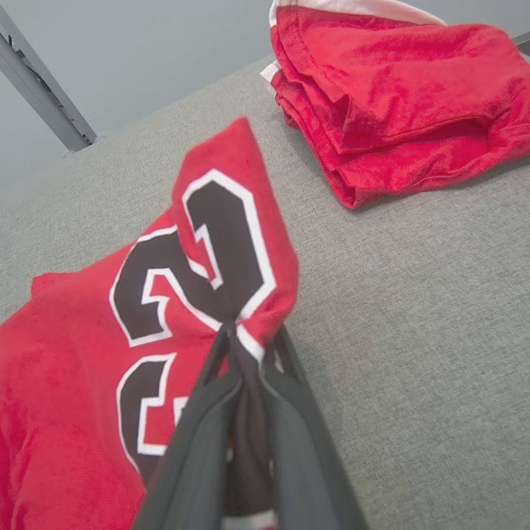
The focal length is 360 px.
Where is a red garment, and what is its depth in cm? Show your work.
Position in the image: (413, 96)
Edge pixels: (284, 111), (520, 56)
Apparent size = √((520 - 284)² + (111 - 56)²) = 242 px
Actual size ≈ 15.0 cm
Distance from the camera = focal length × actual size / apparent size = 360 × 15.0 / 242 = 22.3 cm
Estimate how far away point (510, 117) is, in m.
0.198
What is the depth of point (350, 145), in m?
0.216
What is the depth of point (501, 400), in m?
0.153
